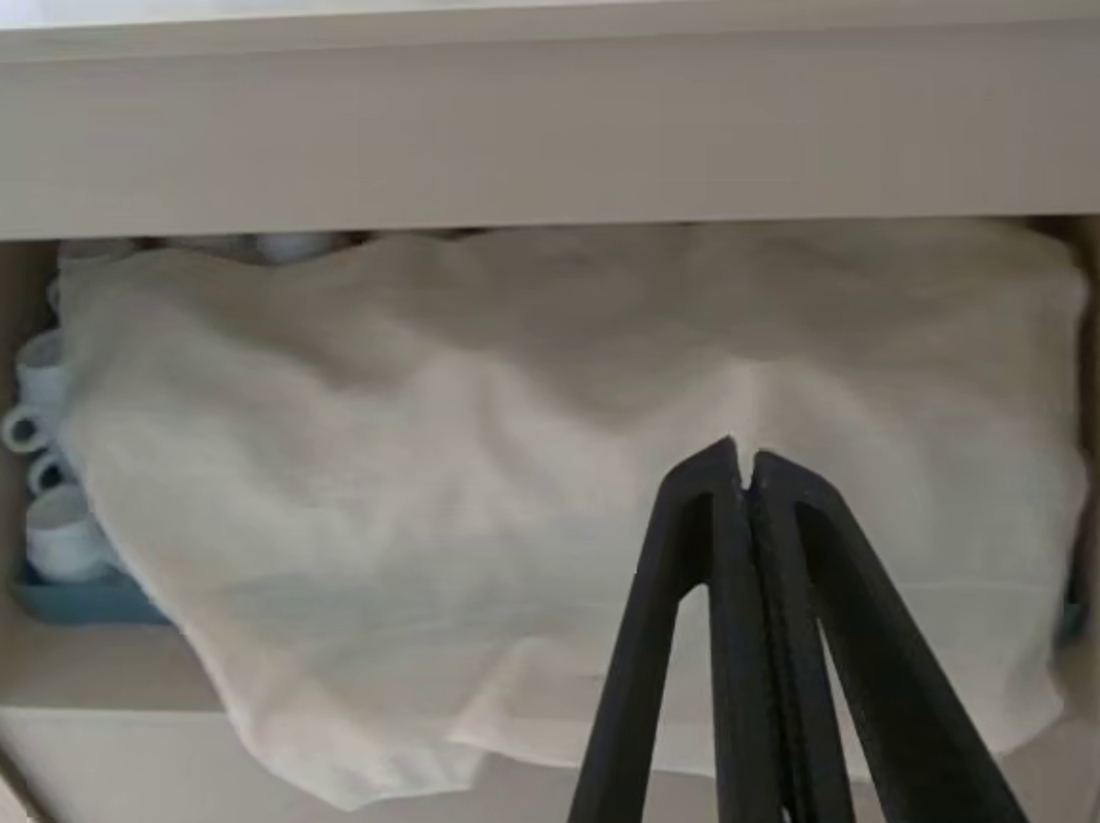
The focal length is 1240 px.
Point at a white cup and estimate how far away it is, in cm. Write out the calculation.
Position in the image: (73, 559)
Edges: (40, 495), (84, 582)
Apparent span = √((84 - 40)² + (582 - 495)²) = 97 px
Real span ≈ 7.3 cm
Distance from the camera = focal length × real span / apparent span = 1240 × 7.3 / 97 = 93.3 cm
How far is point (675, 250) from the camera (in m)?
0.879
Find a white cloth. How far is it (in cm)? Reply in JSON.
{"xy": [378, 435], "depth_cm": 83.6}
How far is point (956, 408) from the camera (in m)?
0.790
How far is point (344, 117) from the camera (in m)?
0.549
